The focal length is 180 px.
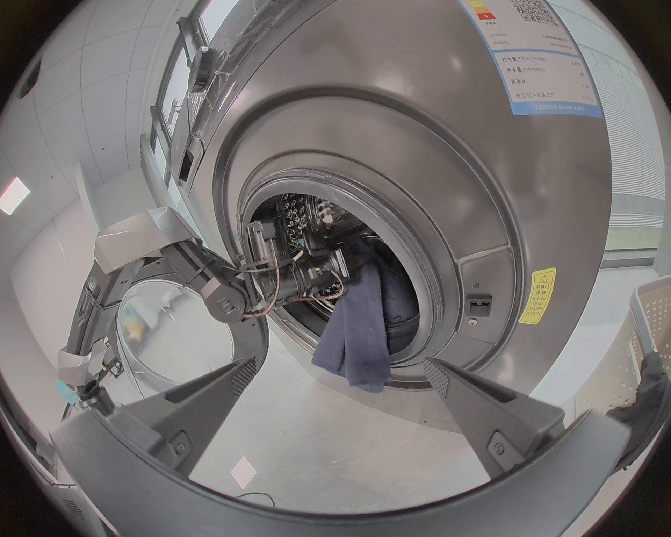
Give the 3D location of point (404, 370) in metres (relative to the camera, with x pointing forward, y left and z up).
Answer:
(0.246, -0.104, -0.157)

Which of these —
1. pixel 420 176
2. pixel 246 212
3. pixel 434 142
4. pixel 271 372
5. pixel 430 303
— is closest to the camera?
pixel 434 142

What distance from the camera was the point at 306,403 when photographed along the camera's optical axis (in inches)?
21.68

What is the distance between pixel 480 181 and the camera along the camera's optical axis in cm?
8.3

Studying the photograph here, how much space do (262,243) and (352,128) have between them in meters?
0.162

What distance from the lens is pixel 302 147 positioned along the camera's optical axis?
14.0 centimetres

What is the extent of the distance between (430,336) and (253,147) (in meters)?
0.282

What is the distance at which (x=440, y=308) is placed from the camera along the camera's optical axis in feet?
0.499

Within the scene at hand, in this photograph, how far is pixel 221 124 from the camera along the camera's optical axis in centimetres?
15.3

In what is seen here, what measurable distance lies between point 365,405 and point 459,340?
1.574ft

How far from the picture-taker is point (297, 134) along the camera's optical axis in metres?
0.133

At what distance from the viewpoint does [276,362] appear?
0.778m

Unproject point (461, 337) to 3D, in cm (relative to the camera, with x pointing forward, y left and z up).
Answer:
(15.8, -13.0, -7.2)

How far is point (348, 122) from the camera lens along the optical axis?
0.350ft

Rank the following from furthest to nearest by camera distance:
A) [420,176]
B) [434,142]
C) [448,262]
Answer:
[448,262] > [420,176] > [434,142]

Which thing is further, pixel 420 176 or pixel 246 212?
pixel 246 212

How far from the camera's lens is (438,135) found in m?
0.082

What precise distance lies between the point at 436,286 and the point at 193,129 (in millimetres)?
352

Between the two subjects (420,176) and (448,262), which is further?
(448,262)

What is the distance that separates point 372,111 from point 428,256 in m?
0.113

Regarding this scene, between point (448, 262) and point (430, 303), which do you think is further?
point (430, 303)

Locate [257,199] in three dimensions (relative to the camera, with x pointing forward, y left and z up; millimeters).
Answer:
(204, 96, 83)

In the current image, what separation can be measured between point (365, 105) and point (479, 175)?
8.3 cm
